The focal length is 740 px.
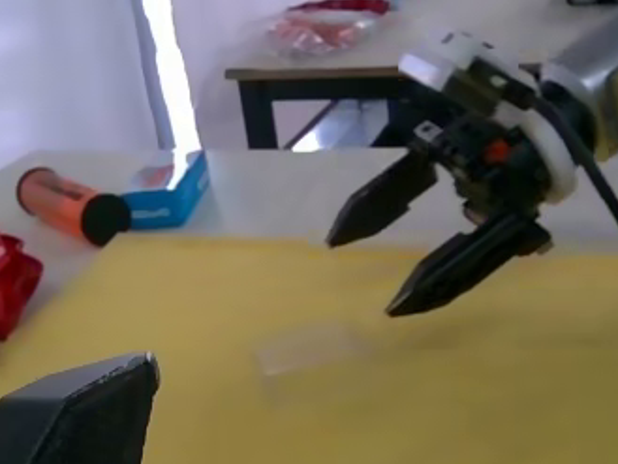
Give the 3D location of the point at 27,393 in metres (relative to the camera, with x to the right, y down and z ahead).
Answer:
(-0.030, 0.017, 0.080)

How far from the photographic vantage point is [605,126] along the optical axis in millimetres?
392

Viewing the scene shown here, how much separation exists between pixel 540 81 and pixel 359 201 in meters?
0.115

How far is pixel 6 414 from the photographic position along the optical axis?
74mm

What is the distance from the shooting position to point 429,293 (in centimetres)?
39.2

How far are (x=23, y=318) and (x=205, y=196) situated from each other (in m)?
0.241

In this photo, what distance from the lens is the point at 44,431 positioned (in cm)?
7.0

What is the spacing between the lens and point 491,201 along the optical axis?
384mm

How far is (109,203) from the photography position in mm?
653

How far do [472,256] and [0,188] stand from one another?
0.587m

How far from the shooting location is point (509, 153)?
0.374m

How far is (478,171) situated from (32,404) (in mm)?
327

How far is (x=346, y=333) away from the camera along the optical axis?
0.445 metres

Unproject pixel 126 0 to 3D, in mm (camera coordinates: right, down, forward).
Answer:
(-287, -361, 1236)

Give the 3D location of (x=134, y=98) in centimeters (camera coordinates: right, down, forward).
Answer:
(-28.1, -21.2, 124.8)

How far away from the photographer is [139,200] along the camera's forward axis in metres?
0.666

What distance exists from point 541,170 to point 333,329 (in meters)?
0.157
